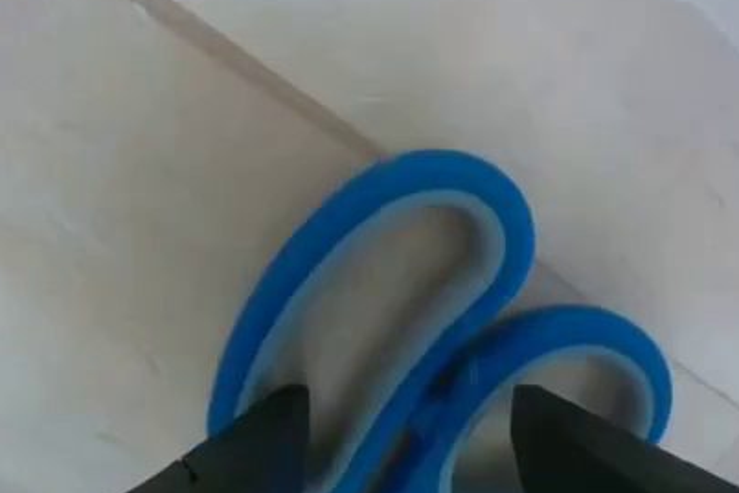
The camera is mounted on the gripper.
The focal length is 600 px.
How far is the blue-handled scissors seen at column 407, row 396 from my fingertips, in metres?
About 0.006m.
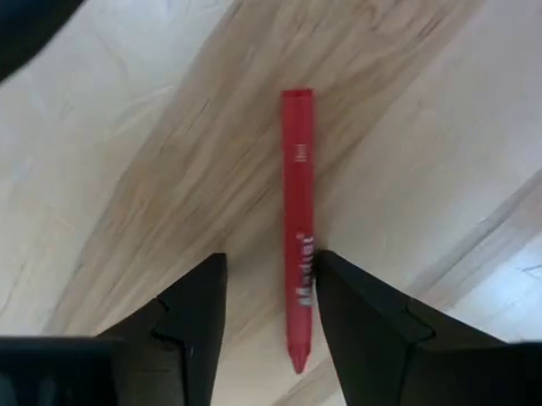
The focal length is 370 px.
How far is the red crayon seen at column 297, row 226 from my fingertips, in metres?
About 0.018m.
